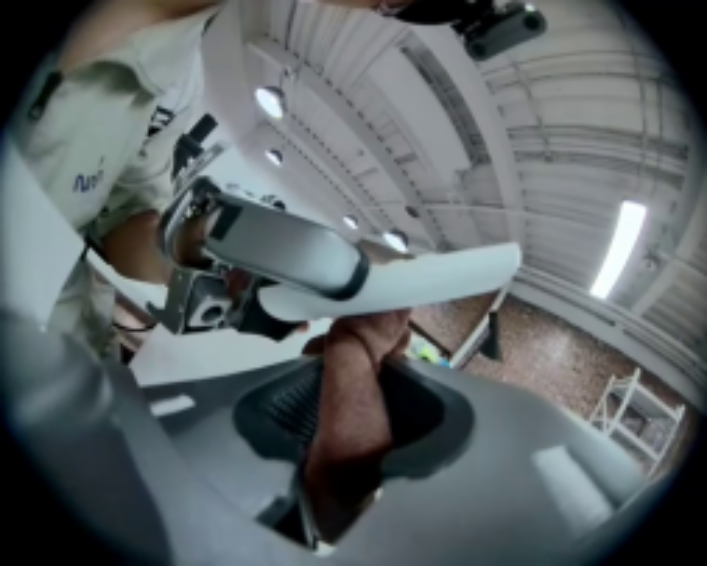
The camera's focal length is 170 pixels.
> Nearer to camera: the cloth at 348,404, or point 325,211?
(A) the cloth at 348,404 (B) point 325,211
A
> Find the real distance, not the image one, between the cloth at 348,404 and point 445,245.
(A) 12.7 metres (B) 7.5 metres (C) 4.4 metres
C
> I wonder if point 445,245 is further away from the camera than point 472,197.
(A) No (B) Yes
B
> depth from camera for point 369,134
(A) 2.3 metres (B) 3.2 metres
A
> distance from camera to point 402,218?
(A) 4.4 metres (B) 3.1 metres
A
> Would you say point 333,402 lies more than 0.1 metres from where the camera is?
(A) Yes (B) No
B
